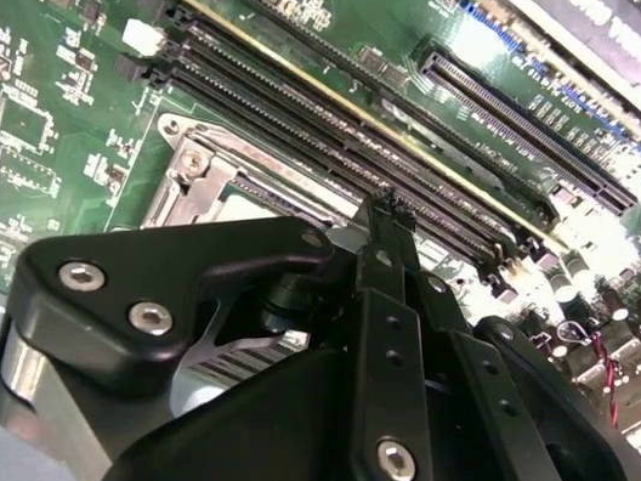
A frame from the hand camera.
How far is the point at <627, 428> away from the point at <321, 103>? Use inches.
6.9

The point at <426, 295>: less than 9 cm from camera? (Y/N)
N.

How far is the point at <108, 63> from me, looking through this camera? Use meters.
0.161

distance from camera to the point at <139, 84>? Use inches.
6.4

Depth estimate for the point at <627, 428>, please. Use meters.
0.185

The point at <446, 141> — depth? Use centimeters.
15.2

